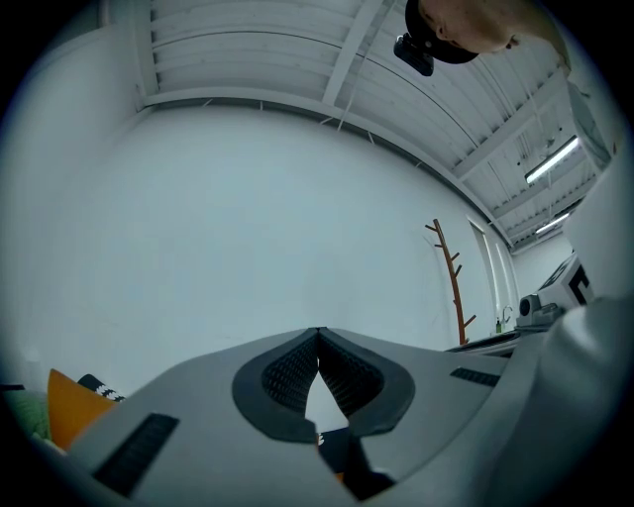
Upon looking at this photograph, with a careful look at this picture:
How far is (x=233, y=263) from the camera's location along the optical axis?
514mm

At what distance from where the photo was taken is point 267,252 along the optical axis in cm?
57.4

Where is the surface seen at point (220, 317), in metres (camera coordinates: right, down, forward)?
(-0.325, 0.213, 0.432)

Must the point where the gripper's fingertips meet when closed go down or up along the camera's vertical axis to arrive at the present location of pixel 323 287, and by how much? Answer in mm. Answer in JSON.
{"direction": "down", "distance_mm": 80}

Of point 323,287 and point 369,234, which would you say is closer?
point 323,287

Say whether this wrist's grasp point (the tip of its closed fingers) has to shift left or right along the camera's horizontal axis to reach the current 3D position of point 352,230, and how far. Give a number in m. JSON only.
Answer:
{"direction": "right", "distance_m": 0.173}

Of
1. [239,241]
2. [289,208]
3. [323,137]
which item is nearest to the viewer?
[239,241]

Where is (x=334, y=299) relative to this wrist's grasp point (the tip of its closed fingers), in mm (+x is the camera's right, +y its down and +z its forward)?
(63, 128, 473)

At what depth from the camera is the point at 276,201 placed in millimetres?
675

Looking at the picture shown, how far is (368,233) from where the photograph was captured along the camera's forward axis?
0.77 m

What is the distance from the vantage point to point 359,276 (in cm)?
65.5

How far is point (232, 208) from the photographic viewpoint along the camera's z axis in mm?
593

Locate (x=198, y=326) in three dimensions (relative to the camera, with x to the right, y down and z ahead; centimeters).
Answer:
(-39.4, 24.1, 39.3)

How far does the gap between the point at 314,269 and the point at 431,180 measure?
1.91 metres

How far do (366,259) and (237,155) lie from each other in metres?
0.92

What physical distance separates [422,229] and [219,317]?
1.29 metres

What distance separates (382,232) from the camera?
0.81 metres

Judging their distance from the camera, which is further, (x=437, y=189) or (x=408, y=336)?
(x=437, y=189)

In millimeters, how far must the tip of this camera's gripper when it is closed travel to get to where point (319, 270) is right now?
500

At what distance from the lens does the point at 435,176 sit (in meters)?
1.59

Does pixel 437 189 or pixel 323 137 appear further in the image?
pixel 437 189

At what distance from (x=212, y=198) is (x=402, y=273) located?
1.02 meters

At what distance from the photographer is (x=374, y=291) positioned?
65.3 cm

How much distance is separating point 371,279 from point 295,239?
0.40 meters

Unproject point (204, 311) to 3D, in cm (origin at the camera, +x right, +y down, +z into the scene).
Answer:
(-38.0, 19.4, 41.9)

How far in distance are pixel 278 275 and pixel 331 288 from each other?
0.22 m

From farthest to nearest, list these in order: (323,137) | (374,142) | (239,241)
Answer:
1. (374,142)
2. (323,137)
3. (239,241)
